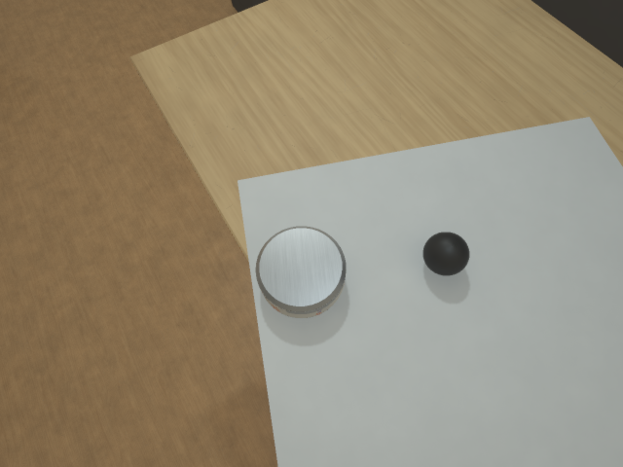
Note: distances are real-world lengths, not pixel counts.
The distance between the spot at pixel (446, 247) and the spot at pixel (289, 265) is 5.7 in.
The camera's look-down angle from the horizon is 65 degrees.
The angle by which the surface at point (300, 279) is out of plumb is 90 degrees.
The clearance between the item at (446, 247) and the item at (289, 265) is 3.0 in.
